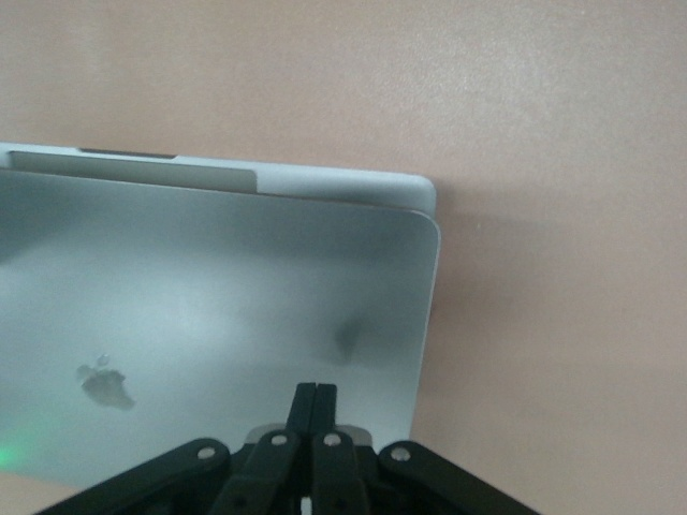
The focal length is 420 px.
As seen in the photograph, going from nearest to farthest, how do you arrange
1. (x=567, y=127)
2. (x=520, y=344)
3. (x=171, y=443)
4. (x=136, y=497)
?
(x=136, y=497), (x=567, y=127), (x=520, y=344), (x=171, y=443)

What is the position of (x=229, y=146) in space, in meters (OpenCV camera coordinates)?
(-0.057, -0.055, 0.202)

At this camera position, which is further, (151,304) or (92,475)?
(92,475)

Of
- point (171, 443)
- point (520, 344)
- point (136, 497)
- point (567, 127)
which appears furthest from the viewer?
point (171, 443)

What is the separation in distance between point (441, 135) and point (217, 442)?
151 millimetres

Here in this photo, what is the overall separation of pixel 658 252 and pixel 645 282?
0.58 inches

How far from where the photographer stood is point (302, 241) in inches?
7.80

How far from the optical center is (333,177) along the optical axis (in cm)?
18.8

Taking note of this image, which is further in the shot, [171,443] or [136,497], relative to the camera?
[171,443]

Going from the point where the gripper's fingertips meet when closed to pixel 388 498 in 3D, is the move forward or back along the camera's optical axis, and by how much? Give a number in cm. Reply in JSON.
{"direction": "back", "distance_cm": 5.7}

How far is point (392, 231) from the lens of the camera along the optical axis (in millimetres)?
190

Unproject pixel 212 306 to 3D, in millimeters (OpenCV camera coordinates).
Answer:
(-69, 24, 214)

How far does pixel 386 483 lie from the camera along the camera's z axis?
0.107m

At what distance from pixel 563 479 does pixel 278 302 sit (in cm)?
17.8

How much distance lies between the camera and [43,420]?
0.822ft

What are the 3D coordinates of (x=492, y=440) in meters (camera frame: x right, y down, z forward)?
(0.078, 0.097, 0.220)

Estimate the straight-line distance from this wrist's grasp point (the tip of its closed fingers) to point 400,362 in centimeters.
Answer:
5.8

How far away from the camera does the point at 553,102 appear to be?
0.177m

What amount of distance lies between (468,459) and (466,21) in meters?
0.217

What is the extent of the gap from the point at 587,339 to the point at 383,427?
111 mm

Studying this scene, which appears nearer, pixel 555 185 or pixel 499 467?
pixel 555 185

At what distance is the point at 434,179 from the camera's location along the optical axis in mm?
192

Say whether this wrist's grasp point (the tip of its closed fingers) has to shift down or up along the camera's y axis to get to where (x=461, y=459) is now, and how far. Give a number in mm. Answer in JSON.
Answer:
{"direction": "down", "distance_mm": 50}

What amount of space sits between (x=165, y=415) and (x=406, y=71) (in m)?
0.221

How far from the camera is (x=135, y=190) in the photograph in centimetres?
20.4

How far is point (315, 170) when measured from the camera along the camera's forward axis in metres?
0.189

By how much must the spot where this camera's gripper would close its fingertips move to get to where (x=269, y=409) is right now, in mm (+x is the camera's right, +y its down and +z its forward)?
(-31, 22, 61)
